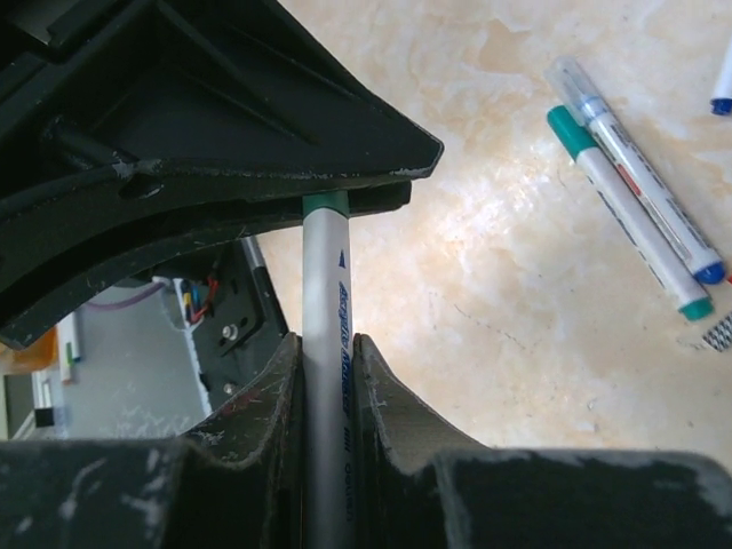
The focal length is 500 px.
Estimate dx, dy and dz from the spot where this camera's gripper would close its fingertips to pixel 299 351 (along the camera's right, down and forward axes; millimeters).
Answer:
(-7, -2, -25)

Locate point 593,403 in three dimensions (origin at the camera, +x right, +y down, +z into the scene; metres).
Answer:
(0.110, 0.063, 0.244)

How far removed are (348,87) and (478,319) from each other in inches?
7.26

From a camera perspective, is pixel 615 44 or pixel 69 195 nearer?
pixel 69 195

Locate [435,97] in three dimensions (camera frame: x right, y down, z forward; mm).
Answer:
(44, -113, 320)

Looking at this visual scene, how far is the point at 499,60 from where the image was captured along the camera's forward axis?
0.292 m

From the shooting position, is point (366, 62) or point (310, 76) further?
point (366, 62)

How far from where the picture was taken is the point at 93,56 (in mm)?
97

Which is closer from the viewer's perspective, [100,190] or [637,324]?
[100,190]

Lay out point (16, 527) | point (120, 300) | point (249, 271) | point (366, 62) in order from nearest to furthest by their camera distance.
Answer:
point (16, 527), point (366, 62), point (249, 271), point (120, 300)

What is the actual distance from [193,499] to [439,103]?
31.2cm

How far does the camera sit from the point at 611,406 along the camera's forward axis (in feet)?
0.782

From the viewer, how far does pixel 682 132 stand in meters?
0.229

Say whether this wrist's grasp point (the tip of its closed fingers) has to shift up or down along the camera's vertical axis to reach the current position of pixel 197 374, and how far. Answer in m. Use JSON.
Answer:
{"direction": "down", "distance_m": 0.074}

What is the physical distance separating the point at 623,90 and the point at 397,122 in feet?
0.549

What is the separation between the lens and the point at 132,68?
110 millimetres

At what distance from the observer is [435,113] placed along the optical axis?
319mm

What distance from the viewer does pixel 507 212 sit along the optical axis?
282mm

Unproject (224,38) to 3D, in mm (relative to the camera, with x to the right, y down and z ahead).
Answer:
(-37, -62, 127)

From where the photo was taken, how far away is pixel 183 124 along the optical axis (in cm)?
11.5

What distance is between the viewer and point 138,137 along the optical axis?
110 millimetres

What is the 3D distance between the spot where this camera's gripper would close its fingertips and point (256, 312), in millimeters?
272

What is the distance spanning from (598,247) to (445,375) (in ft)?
0.367

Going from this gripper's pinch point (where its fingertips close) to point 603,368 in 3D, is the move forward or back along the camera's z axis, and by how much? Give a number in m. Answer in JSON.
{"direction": "forward", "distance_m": 0.094}

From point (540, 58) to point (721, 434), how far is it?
0.669 ft

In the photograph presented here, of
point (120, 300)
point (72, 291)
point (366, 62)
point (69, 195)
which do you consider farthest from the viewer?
point (120, 300)

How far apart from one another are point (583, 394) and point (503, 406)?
44 mm
